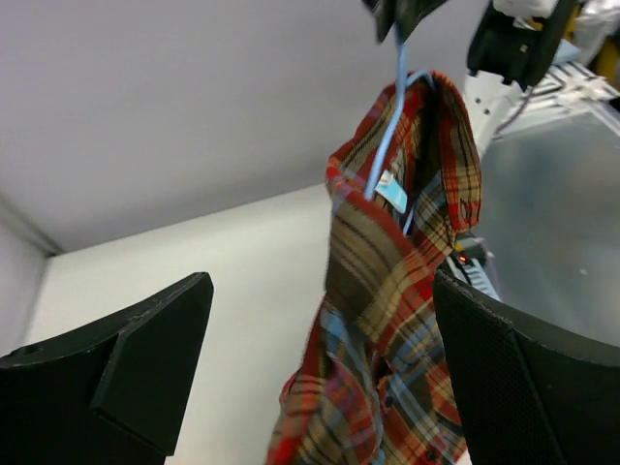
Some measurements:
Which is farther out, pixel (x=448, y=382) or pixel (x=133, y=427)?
pixel (x=448, y=382)
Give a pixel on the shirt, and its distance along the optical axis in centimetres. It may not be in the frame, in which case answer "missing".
(x=387, y=310), 18.5 centimetres
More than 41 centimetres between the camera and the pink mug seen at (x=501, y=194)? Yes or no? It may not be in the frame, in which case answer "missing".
missing
